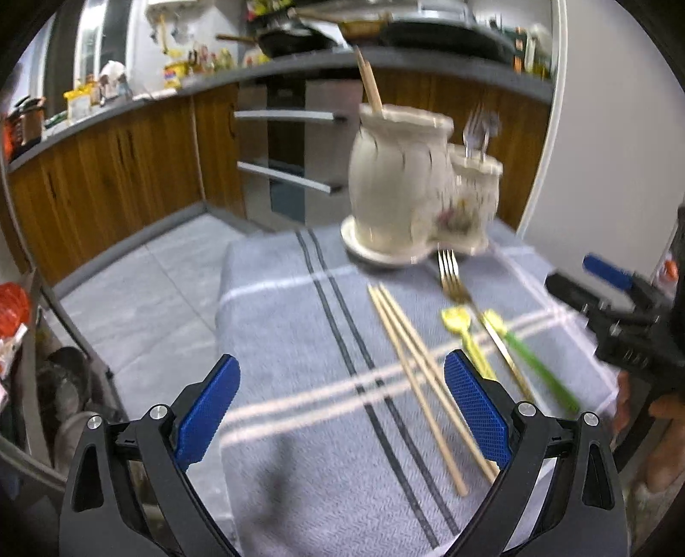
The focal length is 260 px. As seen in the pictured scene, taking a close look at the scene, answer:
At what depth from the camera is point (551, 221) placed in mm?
331

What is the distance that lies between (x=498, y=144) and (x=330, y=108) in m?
0.440

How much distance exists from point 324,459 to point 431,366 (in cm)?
10.2

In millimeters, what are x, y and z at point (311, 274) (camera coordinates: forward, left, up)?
(255, 30, 4)

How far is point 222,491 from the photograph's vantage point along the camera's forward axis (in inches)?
15.59

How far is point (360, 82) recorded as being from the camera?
0.521 meters

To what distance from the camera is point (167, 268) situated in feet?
3.357

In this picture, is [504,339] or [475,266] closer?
[504,339]

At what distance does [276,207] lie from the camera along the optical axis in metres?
0.975

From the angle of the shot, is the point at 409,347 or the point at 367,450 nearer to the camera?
the point at 367,450

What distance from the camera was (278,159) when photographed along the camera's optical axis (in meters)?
0.833

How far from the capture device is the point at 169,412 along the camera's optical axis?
60 millimetres

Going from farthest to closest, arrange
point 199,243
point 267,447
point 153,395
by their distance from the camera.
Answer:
point 199,243, point 153,395, point 267,447

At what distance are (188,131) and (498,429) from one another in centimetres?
156.1

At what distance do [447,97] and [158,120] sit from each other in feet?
4.233

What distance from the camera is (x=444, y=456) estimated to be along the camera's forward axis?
0.128 meters

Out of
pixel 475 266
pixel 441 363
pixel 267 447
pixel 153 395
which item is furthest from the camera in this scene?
pixel 153 395

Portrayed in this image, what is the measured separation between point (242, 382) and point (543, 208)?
1.563 ft

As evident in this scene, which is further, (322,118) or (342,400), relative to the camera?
(322,118)

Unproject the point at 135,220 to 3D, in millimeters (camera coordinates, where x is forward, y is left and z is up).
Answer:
(1058, 1095, 312)

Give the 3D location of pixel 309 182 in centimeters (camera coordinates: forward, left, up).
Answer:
(74.5, 9.6, 28.3)

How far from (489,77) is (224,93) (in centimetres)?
99.3

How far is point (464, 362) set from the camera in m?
0.096
